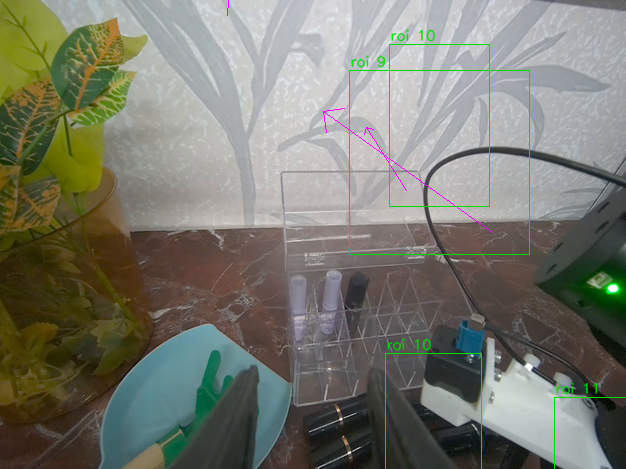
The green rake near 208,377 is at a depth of 25.6 centimetres.
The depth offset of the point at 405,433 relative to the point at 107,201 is -14.0 centimetres.
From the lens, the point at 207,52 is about 37.0 centimetres away.
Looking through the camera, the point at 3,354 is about 20.1 centimetres away.
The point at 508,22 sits 41.1 centimetres from the camera.
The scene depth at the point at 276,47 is 38.0 centimetres.
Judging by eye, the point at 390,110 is 45.3 centimetres from the camera.
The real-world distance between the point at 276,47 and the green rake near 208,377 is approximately 40.7 centimetres.
